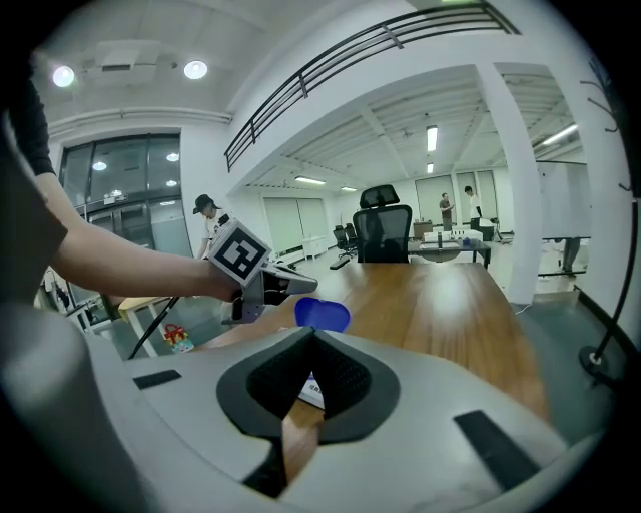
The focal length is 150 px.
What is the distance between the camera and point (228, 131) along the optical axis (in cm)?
334.8

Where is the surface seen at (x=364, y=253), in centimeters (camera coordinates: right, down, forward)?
(41.1, -2.0, 132.3)

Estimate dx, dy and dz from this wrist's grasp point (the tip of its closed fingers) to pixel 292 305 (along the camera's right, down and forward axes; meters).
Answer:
(-0.070, 0.096, 0.340)

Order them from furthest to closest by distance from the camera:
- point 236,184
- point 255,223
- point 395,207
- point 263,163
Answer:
1. point 255,223
2. point 236,184
3. point 263,163
4. point 395,207

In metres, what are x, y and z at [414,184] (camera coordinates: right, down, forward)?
(3.628, -2.703, 4.863)

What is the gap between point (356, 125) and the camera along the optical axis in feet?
6.688

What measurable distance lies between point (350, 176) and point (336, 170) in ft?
2.629

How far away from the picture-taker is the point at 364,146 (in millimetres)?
2760

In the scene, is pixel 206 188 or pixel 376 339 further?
pixel 206 188

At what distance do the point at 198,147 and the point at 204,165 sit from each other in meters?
0.585

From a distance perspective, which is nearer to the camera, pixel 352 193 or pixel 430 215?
pixel 430 215

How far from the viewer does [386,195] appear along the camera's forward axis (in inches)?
46.22

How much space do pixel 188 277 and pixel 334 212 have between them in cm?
693.2

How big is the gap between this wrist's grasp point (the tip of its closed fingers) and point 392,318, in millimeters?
259

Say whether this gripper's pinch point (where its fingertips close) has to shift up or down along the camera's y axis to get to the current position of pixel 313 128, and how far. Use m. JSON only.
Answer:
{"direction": "up", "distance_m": 1.827}

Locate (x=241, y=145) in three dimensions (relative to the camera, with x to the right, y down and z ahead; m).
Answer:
(-1.826, -2.652, 2.935)

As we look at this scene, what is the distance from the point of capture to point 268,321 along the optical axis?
38.5 centimetres

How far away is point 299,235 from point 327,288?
5.618m

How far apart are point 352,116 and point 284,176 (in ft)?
9.221

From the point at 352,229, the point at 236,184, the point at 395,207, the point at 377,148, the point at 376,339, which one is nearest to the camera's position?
the point at 376,339

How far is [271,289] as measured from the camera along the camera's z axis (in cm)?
24.0

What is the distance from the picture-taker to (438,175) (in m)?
4.282

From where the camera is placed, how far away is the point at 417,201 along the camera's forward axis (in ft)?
16.386

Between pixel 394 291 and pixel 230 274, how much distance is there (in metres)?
0.404

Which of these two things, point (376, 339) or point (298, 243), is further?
point (298, 243)

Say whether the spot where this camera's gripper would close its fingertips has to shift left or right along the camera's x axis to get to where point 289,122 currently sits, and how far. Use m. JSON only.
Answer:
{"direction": "left", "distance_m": 0.408}

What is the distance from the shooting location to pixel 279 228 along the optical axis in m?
5.349
